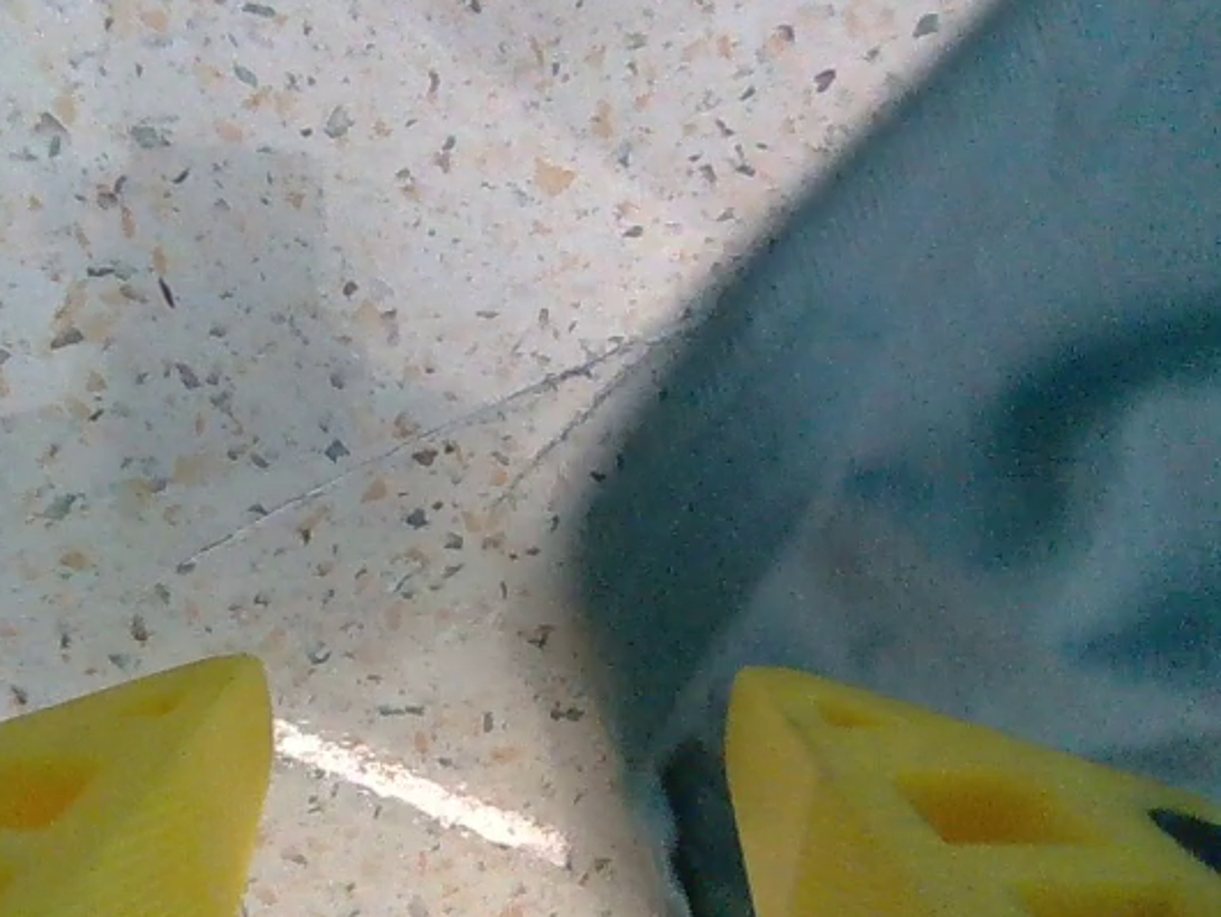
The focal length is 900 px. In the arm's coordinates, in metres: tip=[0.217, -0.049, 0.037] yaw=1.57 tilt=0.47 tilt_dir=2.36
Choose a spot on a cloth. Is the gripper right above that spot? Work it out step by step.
Cloth: pixel (918, 473)
Spot straight below the gripper: (429, 612)
Offset right in the picture: about 0.077 m
Offset up in the picture: about 0.013 m
Picture right, in the arm's axes = (cos(yaw), sin(yaw)) = (cos(1.57), sin(1.57)) = (0.001, 1.000)
Picture up, in the arm's axes = (-sin(yaw), cos(yaw)) = (-1.000, 0.001)
Move = offset right * picture right + offset up * picture up = 0.077 * (0.001, 1.000) + 0.013 * (-1.000, 0.001) = (-0.013, 0.077) m
New position = tip + move = (0.217, -0.049) + (-0.013, 0.077) = (0.204, 0.028) m
Length of the move = sqrt((-0.013)^2 + 0.077^2) = 0.078 m
Lined up (within 0.02 m)? 0.078 >= 0.02, so no
